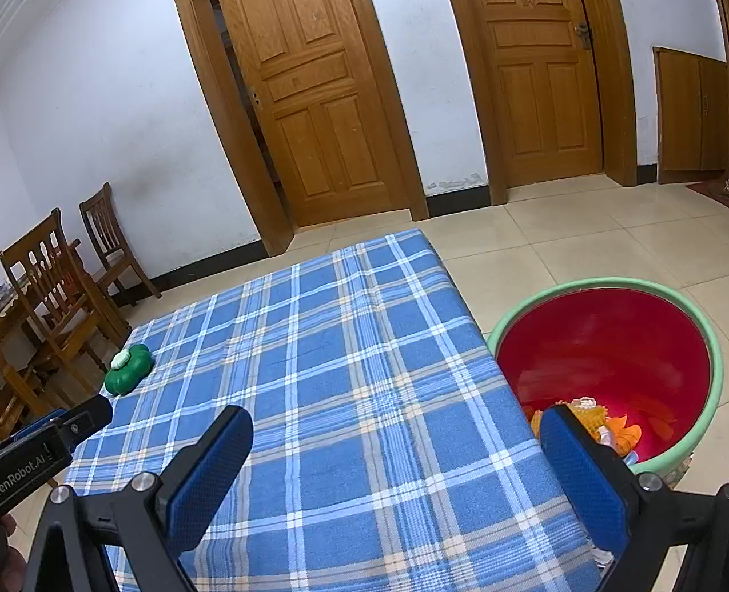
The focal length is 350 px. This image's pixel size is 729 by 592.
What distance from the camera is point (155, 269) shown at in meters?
2.195

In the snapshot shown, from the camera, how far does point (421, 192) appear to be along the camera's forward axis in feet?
5.848

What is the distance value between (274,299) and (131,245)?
7.360 ft

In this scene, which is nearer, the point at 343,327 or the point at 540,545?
the point at 540,545

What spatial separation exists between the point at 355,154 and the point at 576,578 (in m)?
2.072

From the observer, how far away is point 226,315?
48.9 cm

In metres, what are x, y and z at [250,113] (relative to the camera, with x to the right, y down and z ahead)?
(-0.747, -1.165, 1.950)

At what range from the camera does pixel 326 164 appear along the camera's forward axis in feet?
6.601

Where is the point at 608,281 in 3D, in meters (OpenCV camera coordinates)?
(0.274, -0.019, 0.327)

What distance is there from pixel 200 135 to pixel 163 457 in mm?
1867

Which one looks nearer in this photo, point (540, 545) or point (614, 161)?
point (540, 545)

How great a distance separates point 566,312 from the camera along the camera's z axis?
14.37 inches

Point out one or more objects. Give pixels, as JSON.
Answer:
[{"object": "orange trash", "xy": [611, 426]}, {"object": "red basin", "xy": [717, 363]}]

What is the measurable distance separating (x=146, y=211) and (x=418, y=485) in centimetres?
236.7

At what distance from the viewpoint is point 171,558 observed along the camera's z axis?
44 millimetres

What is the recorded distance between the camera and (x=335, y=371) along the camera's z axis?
1.068 ft

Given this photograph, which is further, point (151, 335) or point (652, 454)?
point (151, 335)

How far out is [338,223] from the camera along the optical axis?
2.190 metres
